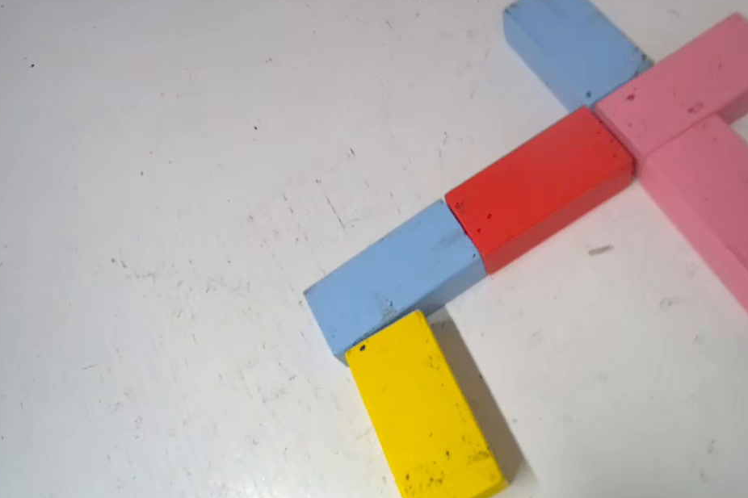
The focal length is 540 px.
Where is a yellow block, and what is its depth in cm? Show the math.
Location: (425, 430)
Opposite edges: (380, 442), (467, 400)
Apparent size = sqrt((467 - 380)^2 + (442 - 400)^2) = 97 px
True size: about 3.0 cm
Depth = focal length * true size / apparent size = 540 * 3.0 / 97 = 16.7 cm
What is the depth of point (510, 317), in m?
0.192
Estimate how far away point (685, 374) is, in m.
0.172
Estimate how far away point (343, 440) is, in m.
0.190
